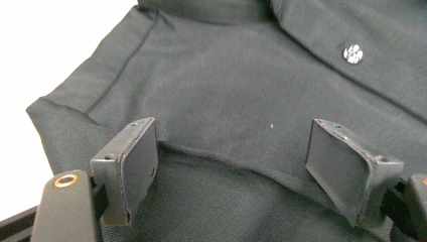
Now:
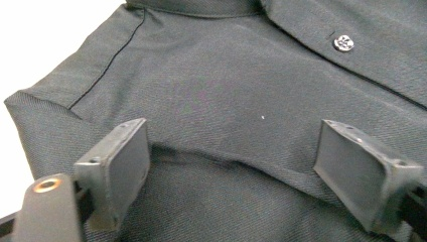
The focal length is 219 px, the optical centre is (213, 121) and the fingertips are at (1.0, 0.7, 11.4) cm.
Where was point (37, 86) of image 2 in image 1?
[56, 92]
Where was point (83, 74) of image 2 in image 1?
[98, 78]
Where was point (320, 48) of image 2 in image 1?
[330, 59]
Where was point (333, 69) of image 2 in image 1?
[341, 80]
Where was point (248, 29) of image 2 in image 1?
[259, 36]
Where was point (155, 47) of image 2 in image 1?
[167, 52]
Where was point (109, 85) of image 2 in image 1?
[122, 89]
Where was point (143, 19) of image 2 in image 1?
[155, 22]
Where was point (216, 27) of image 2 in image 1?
[227, 33]
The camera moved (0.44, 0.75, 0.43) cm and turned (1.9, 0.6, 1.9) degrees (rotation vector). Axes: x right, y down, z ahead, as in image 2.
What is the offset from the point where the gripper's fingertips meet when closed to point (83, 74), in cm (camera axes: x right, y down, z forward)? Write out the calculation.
In image 1: (98, 78)
Lens distortion: small
With the camera's turn undone = (98, 78) rotated by (-1.9, -0.6, -1.9) degrees = (94, 89)
Disparity in y = 89 - 74 = 15 px
Pixels from centre = 89 - 121 = -32 px
Depth = (focal length * move down - pixels from centre * move ahead) / disparity = (219 * 0.75 - (-32) * 0.43) / 15 = (164.25 - (-13.76)) / 15 = 178.01 / 15 = 11.9 cm
Right of the camera = (x - centre x) * depth / focal length = (83 - 213) * 11.9 / 219 = -7.1 cm
Down from the camera = (y - centre y) * depth / focal length = (74 - 121) * 11.9 / 219 = -2.6 cm
From the fingertips = (right, down, depth) - fingertips = (-7.1, -2.6, 11.9) - (1.0, 0.7, 11.4) = (-8.1, -3.3, 0.5) cm
Is that point where the fingertips would close? no
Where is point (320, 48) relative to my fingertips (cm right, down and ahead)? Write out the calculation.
In image 1: (330, 59)
Lens distortion: small
With the camera's turn undone = (330, 59) rotated by (-1.9, -0.6, -1.9) degrees = (324, 63)
Disparity in y = 63 - 48 = 15 px
Pixels from centre = 63 - 121 = -58 px
Depth = (focal length * move down - pixels from centre * move ahead) / disparity = (219 * 0.75 - (-58) * 0.43) / 15 = (164.25 - (-24.94)) / 15 = 189.19 / 15 = 12.6 cm
Right of the camera = (x - centre x) * depth / focal length = (320 - 213) * 12.6 / 219 = 6.2 cm
Down from the camera = (y - centre y) * depth / focal length = (48 - 121) * 12.6 / 219 = -4.2 cm
From the fingertips = (right, down, depth) - fingertips = (6.2, -4.2, 12.6) - (1.0, 0.7, 11.4) = (5.2, -4.9, 1.2) cm
Is that point where the fingertips would close? no
